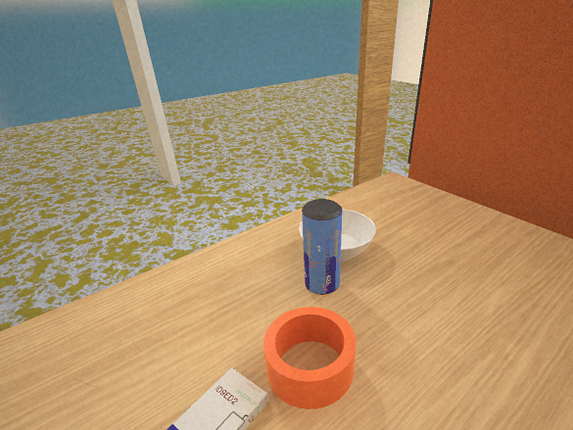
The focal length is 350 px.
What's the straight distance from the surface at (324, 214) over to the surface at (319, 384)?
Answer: 19.9 cm.
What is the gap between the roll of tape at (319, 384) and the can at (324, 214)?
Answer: 7.0 cm.
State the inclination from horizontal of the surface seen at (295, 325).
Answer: 90°.
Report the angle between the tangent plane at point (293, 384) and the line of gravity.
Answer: 1°.
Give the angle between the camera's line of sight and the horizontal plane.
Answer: 30°.
